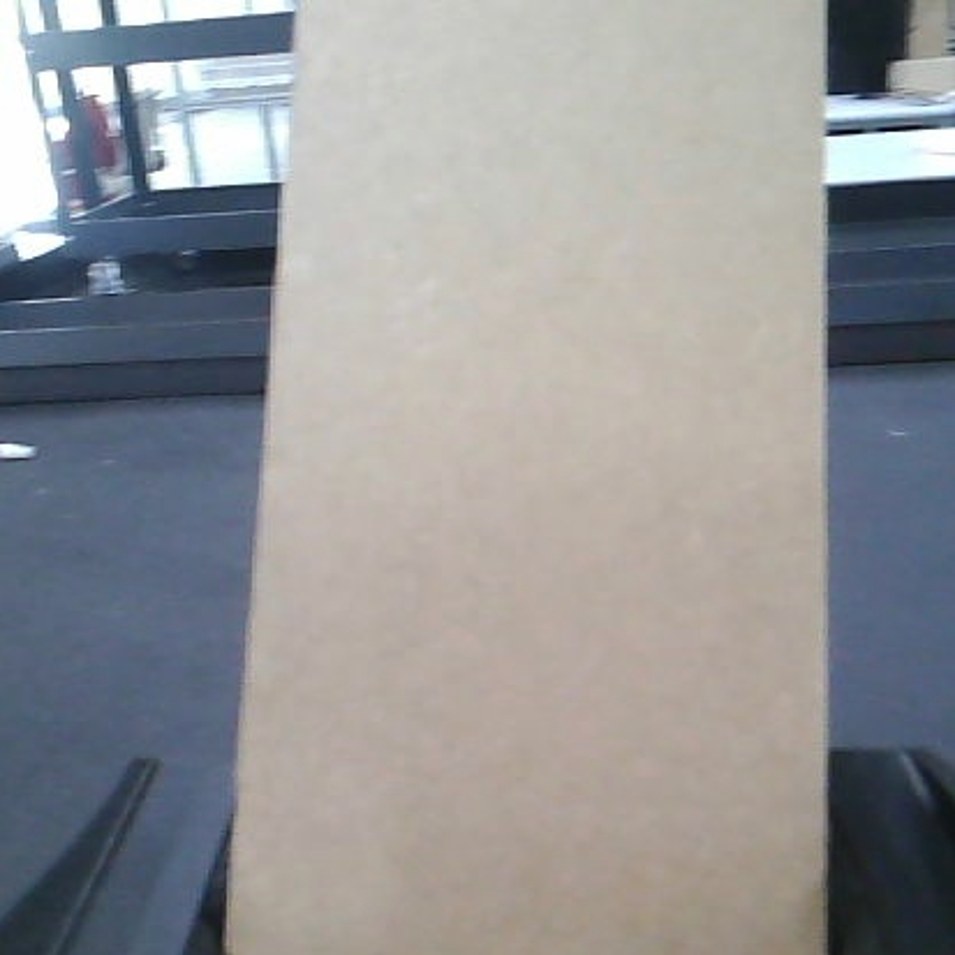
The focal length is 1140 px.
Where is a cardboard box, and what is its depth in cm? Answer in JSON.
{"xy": [530, 579], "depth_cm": 9.5}
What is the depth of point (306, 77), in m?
0.10
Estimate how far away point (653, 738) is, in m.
0.09
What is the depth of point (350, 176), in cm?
9.9
